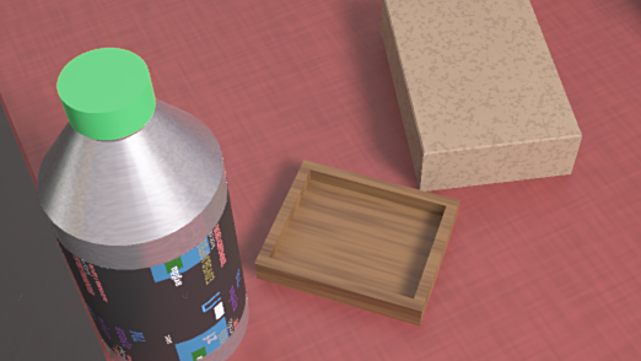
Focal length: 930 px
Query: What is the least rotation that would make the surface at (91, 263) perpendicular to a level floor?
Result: 0°
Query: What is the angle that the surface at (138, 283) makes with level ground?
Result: 90°
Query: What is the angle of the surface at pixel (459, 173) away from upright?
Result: 0°
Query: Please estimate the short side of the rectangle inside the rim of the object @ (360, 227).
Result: 6 centimetres
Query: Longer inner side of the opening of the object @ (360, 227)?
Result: 7 centimetres
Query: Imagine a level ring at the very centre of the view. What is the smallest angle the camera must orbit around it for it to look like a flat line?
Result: 51°
